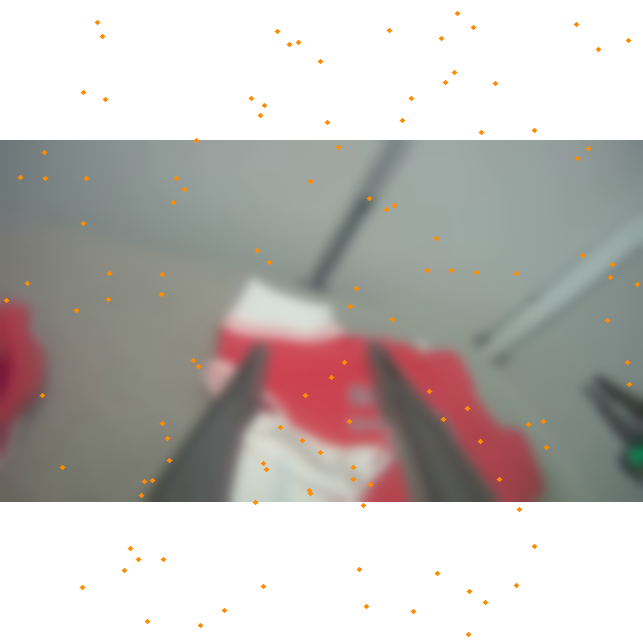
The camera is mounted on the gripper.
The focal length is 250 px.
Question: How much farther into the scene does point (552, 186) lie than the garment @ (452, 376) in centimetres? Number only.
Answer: 29.4

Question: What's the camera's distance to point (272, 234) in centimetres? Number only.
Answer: 57.8

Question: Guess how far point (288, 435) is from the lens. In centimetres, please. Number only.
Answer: 18.8

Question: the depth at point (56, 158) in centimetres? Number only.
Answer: 36.0

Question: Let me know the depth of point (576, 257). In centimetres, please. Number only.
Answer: 93.6

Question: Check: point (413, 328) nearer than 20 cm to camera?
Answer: No.

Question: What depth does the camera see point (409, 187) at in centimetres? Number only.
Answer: 59.5

